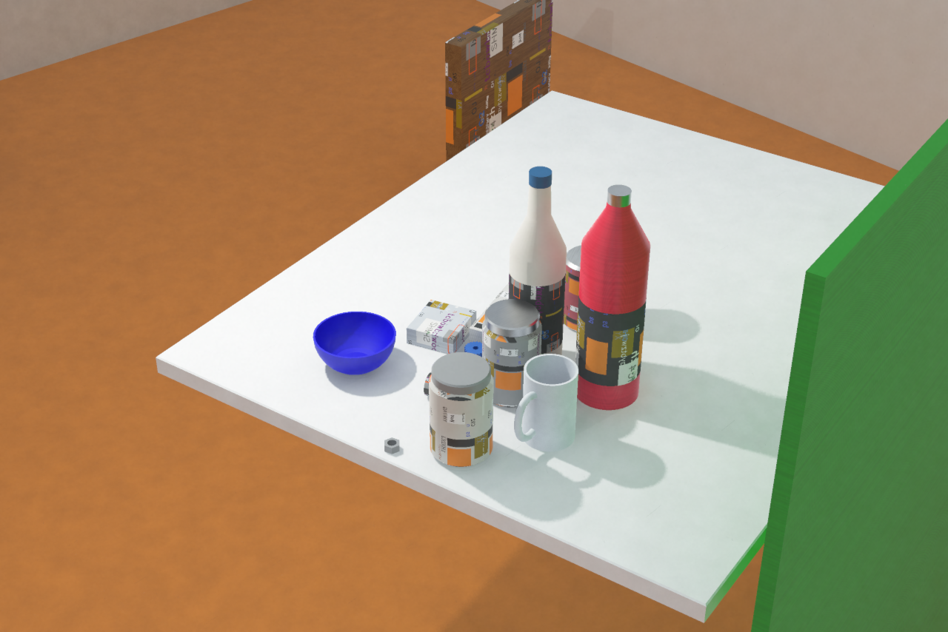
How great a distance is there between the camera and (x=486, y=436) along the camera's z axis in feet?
6.091

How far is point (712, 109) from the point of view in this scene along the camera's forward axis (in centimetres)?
481.2

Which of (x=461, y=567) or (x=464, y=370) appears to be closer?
(x=464, y=370)

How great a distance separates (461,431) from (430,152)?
9.186 feet

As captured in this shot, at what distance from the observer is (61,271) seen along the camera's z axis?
13.031ft

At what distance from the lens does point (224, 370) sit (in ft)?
6.700

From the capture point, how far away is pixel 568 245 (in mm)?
2323

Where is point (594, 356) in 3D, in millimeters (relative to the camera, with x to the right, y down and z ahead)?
(158, 53, 1928)

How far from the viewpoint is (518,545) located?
3.087 metres

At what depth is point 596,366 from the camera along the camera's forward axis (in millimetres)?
1935

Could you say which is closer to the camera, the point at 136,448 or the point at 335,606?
the point at 335,606

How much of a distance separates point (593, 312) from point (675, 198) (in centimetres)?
61.5

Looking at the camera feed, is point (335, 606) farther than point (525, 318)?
Yes

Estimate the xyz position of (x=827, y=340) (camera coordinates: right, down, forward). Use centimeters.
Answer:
(34.5, 2.4, 143.6)

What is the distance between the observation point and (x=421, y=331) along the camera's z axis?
2074 millimetres

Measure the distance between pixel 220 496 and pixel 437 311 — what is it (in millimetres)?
1272

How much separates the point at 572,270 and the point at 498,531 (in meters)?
1.179
